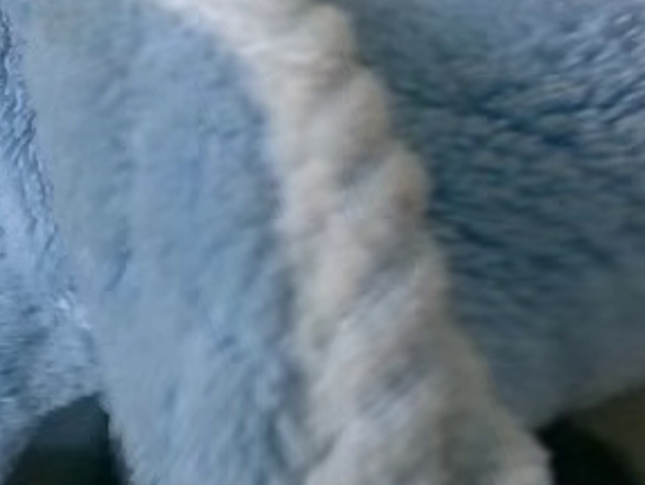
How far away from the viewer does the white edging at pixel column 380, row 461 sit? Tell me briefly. Around 2 in.
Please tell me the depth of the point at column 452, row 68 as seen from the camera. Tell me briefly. 3 in from the camera.
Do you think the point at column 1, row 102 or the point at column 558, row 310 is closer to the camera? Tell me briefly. Should be the point at column 558, row 310.
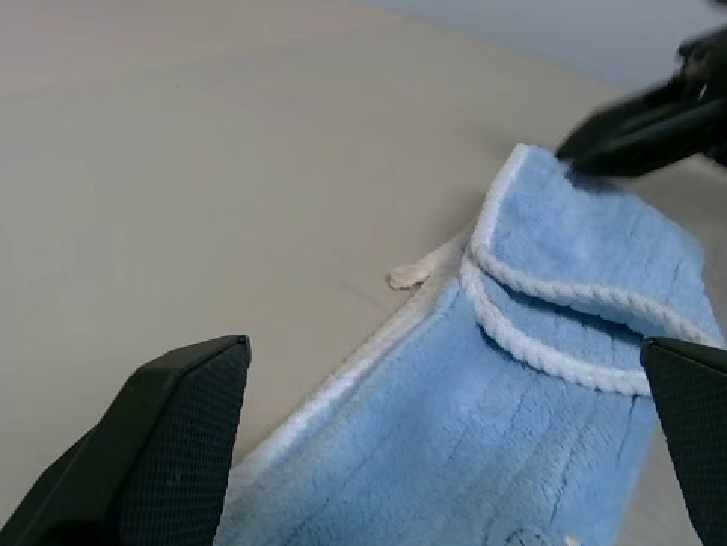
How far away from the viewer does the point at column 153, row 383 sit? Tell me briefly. Around 3 in.
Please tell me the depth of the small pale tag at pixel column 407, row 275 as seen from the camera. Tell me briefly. 10 in from the camera.
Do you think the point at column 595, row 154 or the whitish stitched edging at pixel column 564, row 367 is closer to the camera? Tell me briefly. Should be the whitish stitched edging at pixel column 564, row 367.
